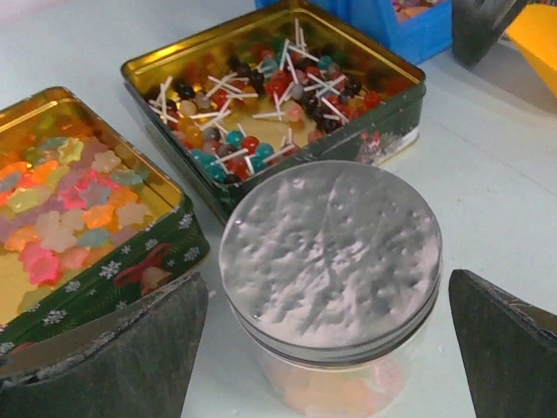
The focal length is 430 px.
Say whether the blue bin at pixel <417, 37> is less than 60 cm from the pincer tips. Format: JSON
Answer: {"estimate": true}
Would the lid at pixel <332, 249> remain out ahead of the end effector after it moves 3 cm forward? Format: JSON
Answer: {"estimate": false}
